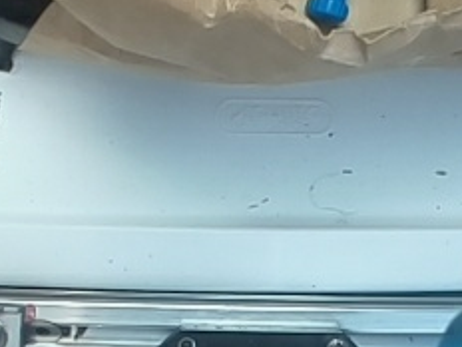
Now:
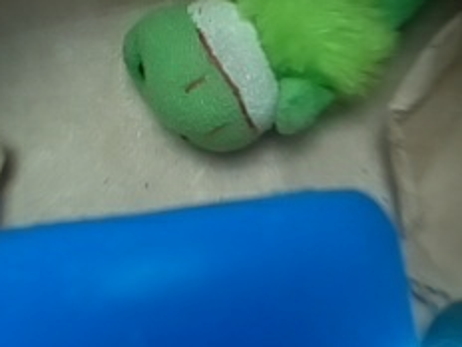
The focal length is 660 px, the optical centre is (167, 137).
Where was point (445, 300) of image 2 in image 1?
out of view
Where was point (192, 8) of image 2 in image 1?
out of view
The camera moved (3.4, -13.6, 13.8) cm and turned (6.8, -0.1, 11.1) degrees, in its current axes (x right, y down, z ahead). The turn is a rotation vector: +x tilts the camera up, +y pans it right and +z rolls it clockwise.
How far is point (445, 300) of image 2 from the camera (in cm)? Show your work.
In image 1: out of view, so can't triangulate
Depth ≈ 15.7 cm
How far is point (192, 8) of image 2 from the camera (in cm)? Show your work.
In image 1: out of view, so can't triangulate
Depth ≈ 14.6 cm
